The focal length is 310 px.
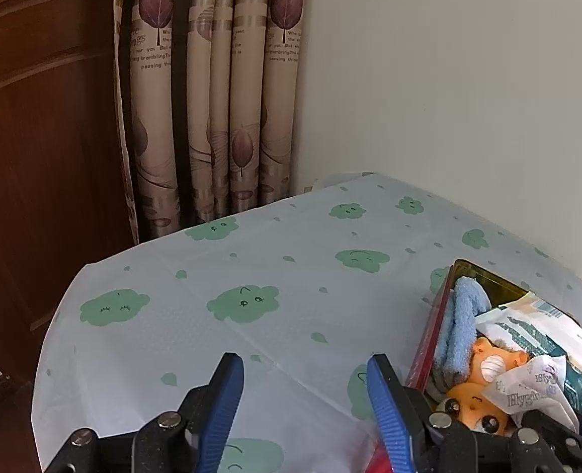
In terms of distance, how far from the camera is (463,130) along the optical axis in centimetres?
47.6

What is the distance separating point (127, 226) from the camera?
592mm

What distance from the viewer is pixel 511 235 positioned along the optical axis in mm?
455

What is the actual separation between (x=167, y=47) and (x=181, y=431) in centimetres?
61.5

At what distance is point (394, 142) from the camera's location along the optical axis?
590 mm

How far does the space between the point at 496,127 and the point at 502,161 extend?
61 millimetres

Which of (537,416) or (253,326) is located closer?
(537,416)

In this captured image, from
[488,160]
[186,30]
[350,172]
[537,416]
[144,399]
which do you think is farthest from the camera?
[350,172]

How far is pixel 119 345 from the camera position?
0.209m

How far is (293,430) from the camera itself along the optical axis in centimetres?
16.9

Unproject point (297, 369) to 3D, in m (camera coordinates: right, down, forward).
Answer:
(0.004, 0.098, 0.213)

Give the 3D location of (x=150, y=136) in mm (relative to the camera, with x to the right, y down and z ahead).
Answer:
(-274, -202, 541)

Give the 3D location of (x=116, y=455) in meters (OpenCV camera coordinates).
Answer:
(-0.048, 0.056, 0.057)

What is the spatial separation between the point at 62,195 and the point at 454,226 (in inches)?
28.97

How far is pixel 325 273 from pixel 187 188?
0.480 meters

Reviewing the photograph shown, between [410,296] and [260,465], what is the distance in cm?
22.7

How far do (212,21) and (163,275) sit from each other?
52.7 cm

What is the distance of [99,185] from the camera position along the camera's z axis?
526mm

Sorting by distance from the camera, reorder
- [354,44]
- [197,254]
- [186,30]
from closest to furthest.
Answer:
[197,254]
[186,30]
[354,44]

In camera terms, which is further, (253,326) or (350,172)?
(350,172)

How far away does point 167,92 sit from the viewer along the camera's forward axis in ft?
1.737

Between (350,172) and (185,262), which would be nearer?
(185,262)

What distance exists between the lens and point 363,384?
206 mm
